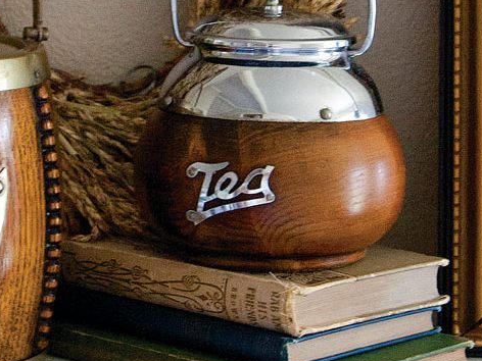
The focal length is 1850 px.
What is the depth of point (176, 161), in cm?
85.0
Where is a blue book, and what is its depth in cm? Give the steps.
Position in the image: (245, 336)
Endpoints: (59, 317), (436, 332)
Apparent span = sqrt((436 - 59)^2 + (332 - 317)^2) = 377 px
Real span ≈ 17.4 cm
Depth = focal length * real span / apparent span = 1850 * 17.4 / 377 = 85.4 cm
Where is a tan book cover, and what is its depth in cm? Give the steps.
Position in the image: (258, 291)
Endpoints: (62, 272), (441, 296)
Apparent span = sqrt((441 - 62)^2 + (296 - 272)^2) = 380 px
Real span ≈ 17.4 cm
Depth = focal length * real span / apparent span = 1850 * 17.4 / 380 = 84.7 cm
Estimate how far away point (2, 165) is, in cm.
81.9
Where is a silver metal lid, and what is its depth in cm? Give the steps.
Position in the image: (271, 93)
Endpoints: (164, 88), (379, 98)
Apparent span = sqrt((379 - 164)^2 + (98 - 88)^2) = 215 px
Real span ≈ 9.8 cm
Depth = focal length * real span / apparent span = 1850 * 9.8 / 215 = 84.3 cm
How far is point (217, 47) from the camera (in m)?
0.854
